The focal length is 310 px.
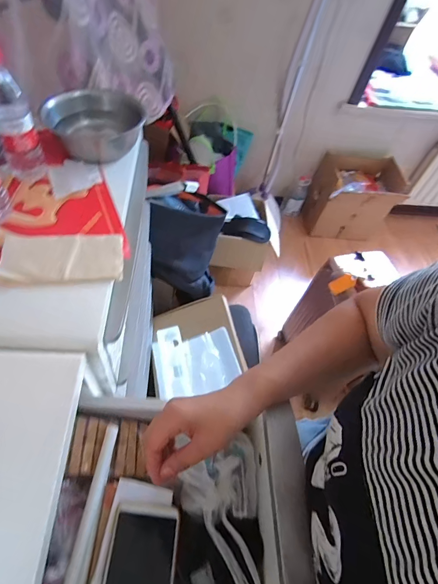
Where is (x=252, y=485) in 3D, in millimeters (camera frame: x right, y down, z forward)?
(39, 256, 425)

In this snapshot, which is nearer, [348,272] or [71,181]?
[71,181]

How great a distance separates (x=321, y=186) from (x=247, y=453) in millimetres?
1806

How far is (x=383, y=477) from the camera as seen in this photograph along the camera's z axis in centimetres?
24.3

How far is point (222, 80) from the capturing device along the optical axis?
5.251ft

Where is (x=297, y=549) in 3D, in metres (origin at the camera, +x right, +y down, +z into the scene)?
(0.080, 0.276, 0.350)

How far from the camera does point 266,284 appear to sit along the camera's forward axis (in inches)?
71.21

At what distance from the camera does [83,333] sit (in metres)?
0.422

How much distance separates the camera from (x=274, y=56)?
149.8 cm

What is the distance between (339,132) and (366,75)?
0.530 m

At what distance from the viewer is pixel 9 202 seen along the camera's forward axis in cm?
51.7

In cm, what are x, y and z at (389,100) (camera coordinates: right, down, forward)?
(84.1, -97.2, 171.0)

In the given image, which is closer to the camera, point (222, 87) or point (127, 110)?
point (127, 110)

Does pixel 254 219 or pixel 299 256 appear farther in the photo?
pixel 299 256

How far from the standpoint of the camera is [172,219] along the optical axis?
1090 mm

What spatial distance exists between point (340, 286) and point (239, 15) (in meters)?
1.247

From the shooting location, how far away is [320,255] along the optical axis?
2.010 m

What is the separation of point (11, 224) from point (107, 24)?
0.535 meters

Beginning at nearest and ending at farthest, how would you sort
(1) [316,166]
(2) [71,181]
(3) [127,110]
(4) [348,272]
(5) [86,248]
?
(5) [86,248]
(2) [71,181]
(3) [127,110]
(4) [348,272]
(1) [316,166]

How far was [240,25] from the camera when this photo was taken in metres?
1.395

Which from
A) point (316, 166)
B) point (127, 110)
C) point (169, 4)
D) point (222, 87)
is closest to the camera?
point (127, 110)

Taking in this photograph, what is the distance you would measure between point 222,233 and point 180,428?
3.896 feet

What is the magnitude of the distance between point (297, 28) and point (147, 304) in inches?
52.00
